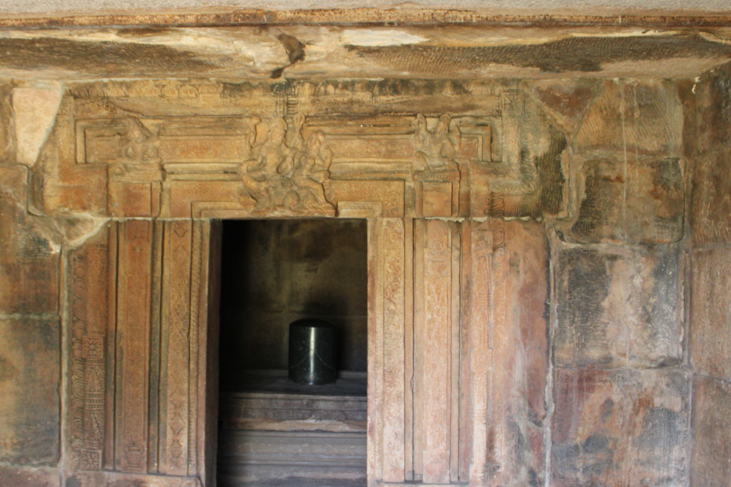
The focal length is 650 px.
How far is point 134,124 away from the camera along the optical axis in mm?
3199

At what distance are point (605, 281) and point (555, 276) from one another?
0.24 metres

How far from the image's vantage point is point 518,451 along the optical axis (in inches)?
123

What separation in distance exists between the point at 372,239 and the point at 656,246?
1.36 m

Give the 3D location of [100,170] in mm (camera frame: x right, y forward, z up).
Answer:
(-1318, 3198, 361)

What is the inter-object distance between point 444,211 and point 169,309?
1.44 m

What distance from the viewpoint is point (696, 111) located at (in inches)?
123

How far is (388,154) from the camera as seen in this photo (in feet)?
10.5

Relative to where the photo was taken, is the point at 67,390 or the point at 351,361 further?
the point at 351,361

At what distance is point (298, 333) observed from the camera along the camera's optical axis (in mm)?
5272

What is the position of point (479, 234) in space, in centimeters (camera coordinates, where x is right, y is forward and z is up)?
(55, 317, 4)

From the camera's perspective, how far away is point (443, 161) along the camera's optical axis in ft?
10.4

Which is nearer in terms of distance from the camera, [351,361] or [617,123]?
[617,123]

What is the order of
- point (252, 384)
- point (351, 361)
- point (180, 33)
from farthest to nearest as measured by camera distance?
point (351, 361) > point (252, 384) > point (180, 33)

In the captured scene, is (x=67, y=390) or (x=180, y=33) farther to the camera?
(x=67, y=390)

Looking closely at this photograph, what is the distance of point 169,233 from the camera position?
320 cm

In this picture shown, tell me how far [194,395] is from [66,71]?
1.65m

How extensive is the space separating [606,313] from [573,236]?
1.30ft

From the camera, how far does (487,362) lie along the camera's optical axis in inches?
123

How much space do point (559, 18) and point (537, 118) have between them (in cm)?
82

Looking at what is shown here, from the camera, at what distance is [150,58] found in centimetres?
284

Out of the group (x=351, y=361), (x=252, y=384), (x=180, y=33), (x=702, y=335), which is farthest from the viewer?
(x=351, y=361)

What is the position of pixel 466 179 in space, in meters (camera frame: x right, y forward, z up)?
(0.49, 3.20, 0.31)
